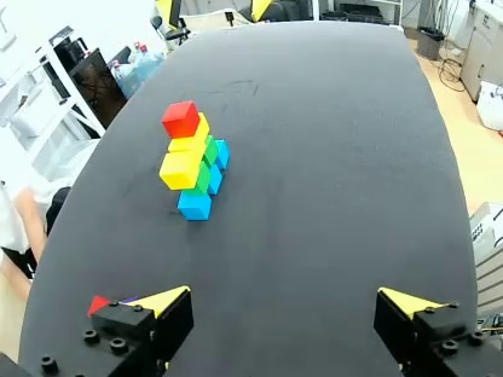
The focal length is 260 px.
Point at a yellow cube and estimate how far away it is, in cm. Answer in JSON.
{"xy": [180, 166], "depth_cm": 25.0}
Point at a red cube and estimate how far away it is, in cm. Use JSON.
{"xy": [180, 120], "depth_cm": 24.7}
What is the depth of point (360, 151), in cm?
34.2
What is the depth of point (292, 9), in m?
1.80
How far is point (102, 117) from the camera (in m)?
1.53
